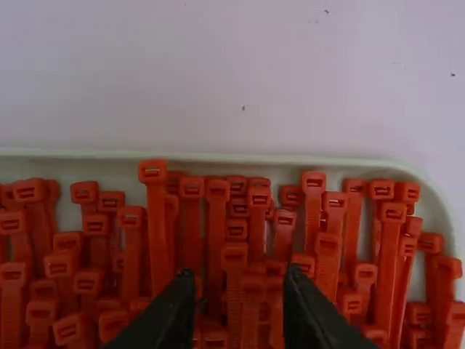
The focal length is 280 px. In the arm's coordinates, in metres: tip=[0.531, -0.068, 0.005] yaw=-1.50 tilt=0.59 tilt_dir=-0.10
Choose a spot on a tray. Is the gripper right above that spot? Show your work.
Tray: pixel (113, 169)
Where the gripper would land: (237, 274)
Error right in the picture ≈ -0.047 m
Error up in the picture ≈ 0.039 m
Picture right, in the arm's axes = (cos(yaw), sin(yaw)) = (cos(-1.50), sin(-1.50)) = (0.071, -0.997)
Picture up, in the arm's axes = (-sin(yaw), cos(yaw)) = (0.997, 0.071)
Move = error right × picture right + error up × picture up = -0.047 × (0.071, -0.997) + 0.039 × (0.997, 0.071) = (0.036, 0.050) m
New position = tip + move = (0.531, -0.068) + (0.036, 0.050) = (0.567, -0.018) m
Distance to move = √(0.036² + 0.050²) = 0.062 m
Lined up (within 0.02 m)? 0.062 ≥ 0.02, so no
